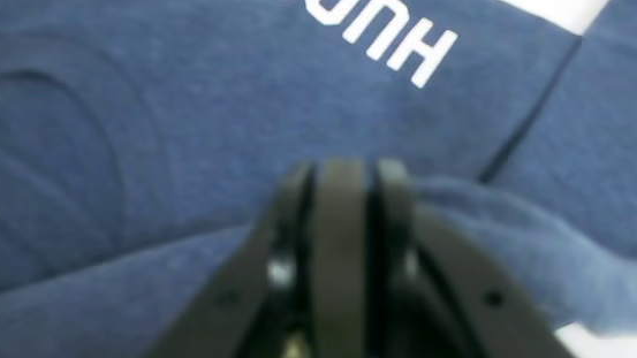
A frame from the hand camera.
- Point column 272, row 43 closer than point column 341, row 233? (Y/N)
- N.
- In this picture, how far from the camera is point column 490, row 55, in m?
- 0.312 m.
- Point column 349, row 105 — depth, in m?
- 0.304 m.
